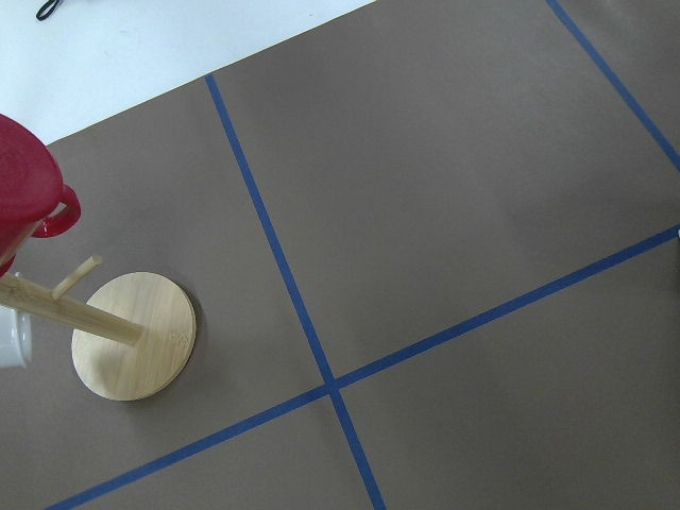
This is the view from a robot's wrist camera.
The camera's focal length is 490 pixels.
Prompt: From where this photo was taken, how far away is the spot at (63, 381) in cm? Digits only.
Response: 49.7

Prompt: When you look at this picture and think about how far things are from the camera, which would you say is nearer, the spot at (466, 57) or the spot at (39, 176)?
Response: spot at (39, 176)

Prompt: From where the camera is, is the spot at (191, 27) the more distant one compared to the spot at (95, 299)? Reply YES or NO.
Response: YES

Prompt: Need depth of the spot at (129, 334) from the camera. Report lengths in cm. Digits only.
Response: 47.2

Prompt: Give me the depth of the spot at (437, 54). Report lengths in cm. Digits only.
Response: 56.3

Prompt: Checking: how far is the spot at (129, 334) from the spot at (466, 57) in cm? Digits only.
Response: 46.3

